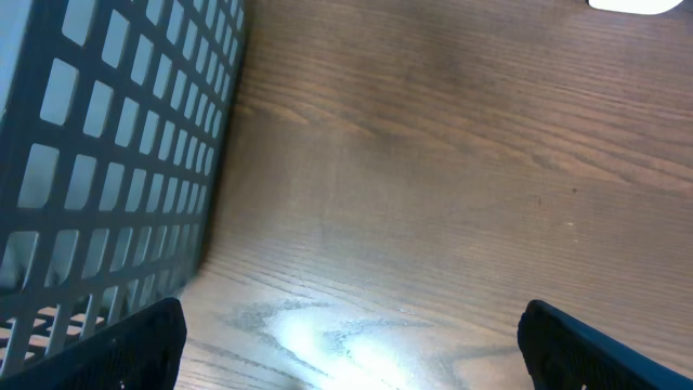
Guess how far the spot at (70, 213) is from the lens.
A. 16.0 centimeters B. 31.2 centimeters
A
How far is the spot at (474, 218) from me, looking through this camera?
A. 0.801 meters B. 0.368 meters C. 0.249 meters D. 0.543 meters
B
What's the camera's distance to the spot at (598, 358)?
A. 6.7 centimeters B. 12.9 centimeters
A
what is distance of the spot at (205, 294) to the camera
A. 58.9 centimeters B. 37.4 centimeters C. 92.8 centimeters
B
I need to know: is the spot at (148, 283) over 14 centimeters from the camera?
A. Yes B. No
A
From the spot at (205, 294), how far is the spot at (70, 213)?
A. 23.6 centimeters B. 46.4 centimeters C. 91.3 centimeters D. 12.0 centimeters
A
